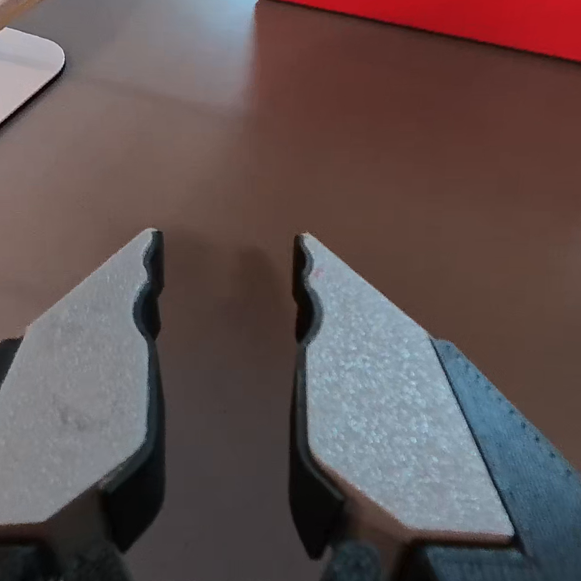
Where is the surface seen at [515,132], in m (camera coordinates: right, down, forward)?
(0.121, -0.088, 0.296)

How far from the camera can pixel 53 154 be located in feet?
0.864

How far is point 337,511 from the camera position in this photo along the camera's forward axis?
71mm

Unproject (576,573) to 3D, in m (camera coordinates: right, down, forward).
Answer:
(0.032, 0.033, 0.064)

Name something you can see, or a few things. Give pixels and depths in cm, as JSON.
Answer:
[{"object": "brown table", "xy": [344, 137], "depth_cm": 28.5}]

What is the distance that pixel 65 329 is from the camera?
9.1cm

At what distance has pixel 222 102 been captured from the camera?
297 mm

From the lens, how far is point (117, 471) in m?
0.068

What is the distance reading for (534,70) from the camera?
0.330 metres

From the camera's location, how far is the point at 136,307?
0.098 metres

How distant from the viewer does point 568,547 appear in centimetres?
6.6
